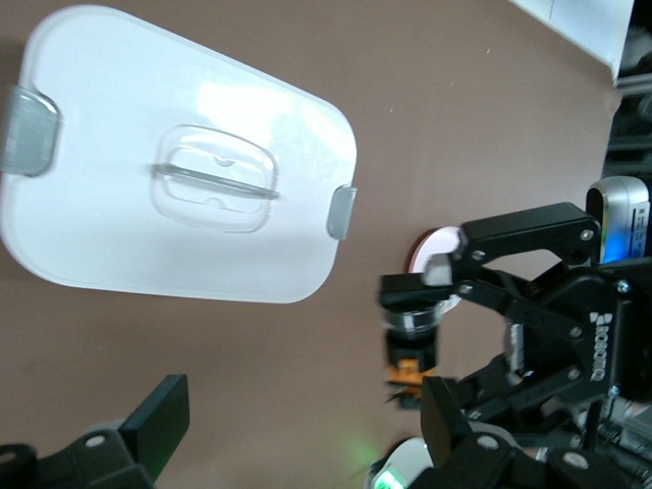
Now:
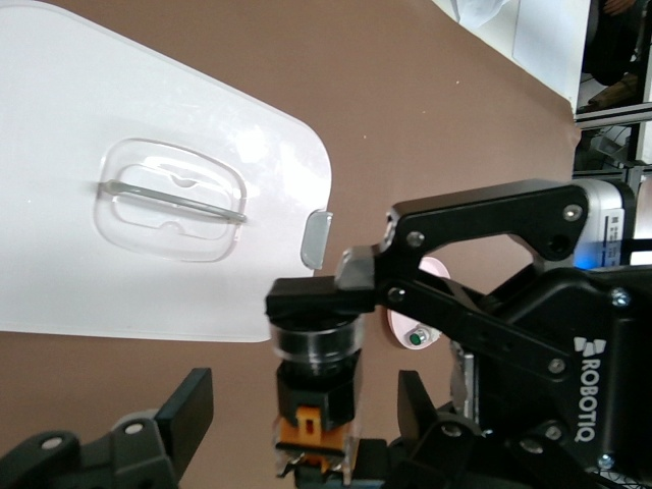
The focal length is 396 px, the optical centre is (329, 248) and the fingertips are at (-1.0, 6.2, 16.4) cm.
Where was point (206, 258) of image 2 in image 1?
[243, 229]
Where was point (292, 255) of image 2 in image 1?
[319, 227]
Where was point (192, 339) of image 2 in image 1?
[230, 299]
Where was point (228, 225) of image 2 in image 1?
[262, 200]
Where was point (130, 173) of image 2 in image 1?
[179, 155]
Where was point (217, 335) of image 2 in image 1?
[252, 296]
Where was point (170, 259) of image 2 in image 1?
[213, 230]
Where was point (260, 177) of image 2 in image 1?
[290, 157]
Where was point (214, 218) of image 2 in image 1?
[250, 194]
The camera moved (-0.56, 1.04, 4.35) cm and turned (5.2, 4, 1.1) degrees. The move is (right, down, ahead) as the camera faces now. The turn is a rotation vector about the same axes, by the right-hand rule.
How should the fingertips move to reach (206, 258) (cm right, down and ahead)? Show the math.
Same point in image 1: (243, 229)
Lens distortion: small
With the camera's turn undone = (243, 229) rotated by (-5.2, -4, -1.1) degrees = (214, 267)
Shift in y = 267 - 258 = 9 px, too small to triangulate
Depth by eye: about 35.9 cm
Right of the camera = (x - centre x) * depth / focal length = (206 - 329) * 35.9 / 396 = -11.2 cm
Down from the camera = (y - centre y) * depth / focal length = (258 - 248) * 35.9 / 396 = 0.9 cm
Offset = (right, down, depth) - fingertips = (-11.2, 0.9, 35.9) - (-1.0, 6.2, 16.4) = (-10.2, -5.3, 19.5) cm
Between the fingers? no
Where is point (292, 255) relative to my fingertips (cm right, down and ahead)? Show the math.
Same point in image 1: (319, 227)
Lens distortion: small
With the camera's turn undone = (319, 227) rotated by (-5.2, -4, -1.1) degrees = (291, 263)
Shift in y = 263 - 255 = 8 px, too small to triangulate
Depth by eye: about 41.5 cm
Right of the camera = (x - centre x) * depth / focal length = (292 - 329) * 41.5 / 396 = -3.9 cm
Down from the camera = (y - centre y) * depth / focal length = (255 - 248) * 41.5 / 396 = 0.7 cm
Offset = (right, down, depth) - fingertips = (-3.9, 0.7, 41.5) - (-1.0, 6.2, 16.4) = (-2.9, -5.5, 25.1) cm
Between the fingers? no
